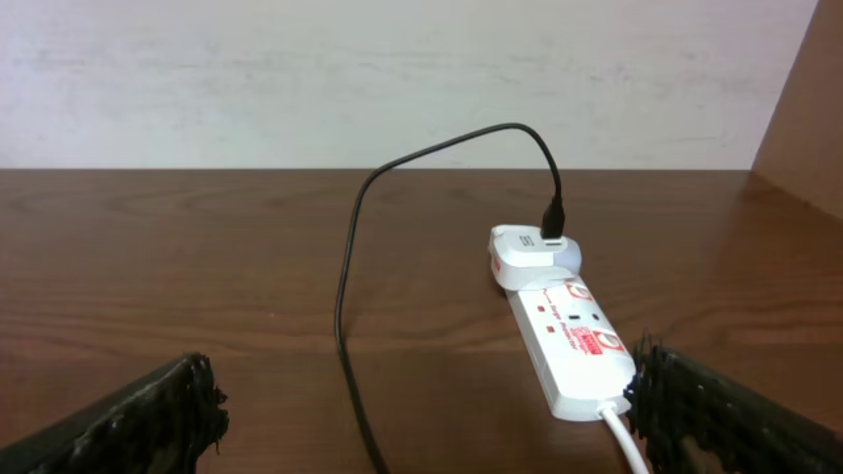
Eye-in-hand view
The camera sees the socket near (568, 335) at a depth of 30.6 cm.
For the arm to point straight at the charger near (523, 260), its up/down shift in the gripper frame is 8.7 cm down.
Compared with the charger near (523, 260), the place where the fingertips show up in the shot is lower.
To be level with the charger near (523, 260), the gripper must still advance 22.9 cm.
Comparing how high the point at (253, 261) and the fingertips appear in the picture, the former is higher.
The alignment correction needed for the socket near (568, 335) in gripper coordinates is 10.7 cm to the right and 12.2 cm down.
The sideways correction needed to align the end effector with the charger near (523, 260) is 8.2 cm to the right.
